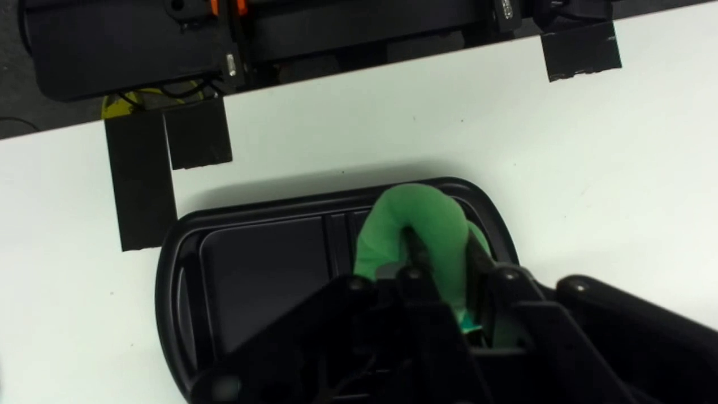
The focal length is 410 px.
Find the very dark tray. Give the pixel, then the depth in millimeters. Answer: x=261, y=270, 325 mm
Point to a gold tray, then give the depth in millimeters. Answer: I don't see any gold tray in this image.
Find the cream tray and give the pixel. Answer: I don't see the cream tray anywhere in the frame.
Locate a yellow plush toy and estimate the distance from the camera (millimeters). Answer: No yellow plush toy in view, so I can't say.
